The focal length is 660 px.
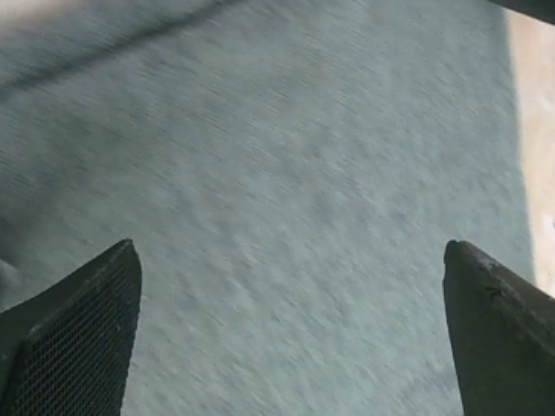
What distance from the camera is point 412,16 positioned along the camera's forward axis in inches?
9.85

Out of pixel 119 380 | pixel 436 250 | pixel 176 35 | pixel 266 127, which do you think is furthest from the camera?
pixel 436 250

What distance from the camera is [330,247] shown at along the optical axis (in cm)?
23.9

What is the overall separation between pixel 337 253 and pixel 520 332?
0.144 meters

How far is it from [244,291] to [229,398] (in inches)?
1.39

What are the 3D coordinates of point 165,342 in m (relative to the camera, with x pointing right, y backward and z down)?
(-0.033, -0.196, 0.039)

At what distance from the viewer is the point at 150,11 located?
0.174 m

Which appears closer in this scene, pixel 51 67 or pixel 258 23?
pixel 51 67

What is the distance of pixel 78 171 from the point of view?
0.168 meters

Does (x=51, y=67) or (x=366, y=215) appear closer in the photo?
(x=51, y=67)

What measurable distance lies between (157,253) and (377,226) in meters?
0.099

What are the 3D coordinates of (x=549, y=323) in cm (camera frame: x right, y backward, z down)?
(4.0, -9.6, 1.7)

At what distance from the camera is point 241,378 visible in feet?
0.719

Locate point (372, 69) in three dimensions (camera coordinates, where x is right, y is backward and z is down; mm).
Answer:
(35, -239, -51)

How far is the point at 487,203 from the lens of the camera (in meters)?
0.310

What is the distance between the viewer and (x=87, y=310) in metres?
0.112

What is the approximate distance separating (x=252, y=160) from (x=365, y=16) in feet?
0.233

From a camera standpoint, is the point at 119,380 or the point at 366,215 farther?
the point at 366,215

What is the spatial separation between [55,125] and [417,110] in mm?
150

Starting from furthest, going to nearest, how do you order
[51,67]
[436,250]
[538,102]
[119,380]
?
[538,102]
[436,250]
[51,67]
[119,380]

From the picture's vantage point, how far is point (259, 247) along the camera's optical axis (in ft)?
0.708

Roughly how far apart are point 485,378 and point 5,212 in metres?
0.113

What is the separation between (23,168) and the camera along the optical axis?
15.9cm
